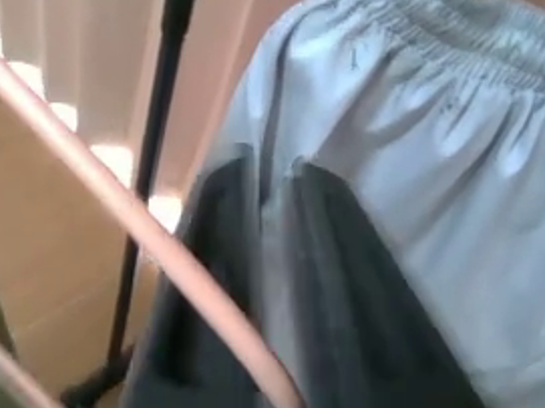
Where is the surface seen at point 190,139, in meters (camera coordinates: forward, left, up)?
(0.974, 0.124, 0.096)

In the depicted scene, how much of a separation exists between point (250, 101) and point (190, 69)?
56.8 centimetres

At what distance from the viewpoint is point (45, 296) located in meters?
1.113

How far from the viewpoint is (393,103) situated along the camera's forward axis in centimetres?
34.9

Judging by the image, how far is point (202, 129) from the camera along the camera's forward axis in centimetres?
94.3

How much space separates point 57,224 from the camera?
1.204 metres

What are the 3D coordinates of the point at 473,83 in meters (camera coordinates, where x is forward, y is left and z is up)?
(0.347, -0.104, 0.062)

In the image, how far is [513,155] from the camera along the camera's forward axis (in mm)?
378

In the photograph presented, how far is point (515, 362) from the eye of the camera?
54.1 cm

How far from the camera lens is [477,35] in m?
0.329

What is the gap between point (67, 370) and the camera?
1045mm

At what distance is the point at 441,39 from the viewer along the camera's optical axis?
32.6 centimetres

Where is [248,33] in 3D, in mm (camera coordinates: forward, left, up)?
(780, 29, 203)

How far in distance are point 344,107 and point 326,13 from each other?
0.049 m

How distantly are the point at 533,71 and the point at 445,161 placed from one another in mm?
65
